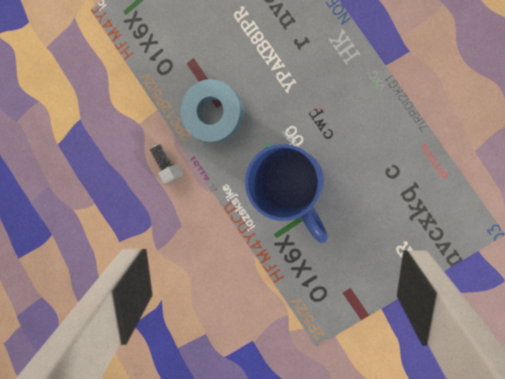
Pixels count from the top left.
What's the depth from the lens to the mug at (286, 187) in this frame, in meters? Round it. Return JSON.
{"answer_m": 0.41}
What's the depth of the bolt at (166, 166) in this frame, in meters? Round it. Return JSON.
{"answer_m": 0.42}
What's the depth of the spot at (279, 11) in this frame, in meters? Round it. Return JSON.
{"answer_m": 0.40}
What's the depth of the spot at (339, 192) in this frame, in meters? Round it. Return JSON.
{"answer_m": 0.40}
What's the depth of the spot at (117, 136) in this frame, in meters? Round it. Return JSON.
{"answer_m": 0.46}
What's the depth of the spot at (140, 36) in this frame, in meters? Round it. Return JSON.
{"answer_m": 0.44}
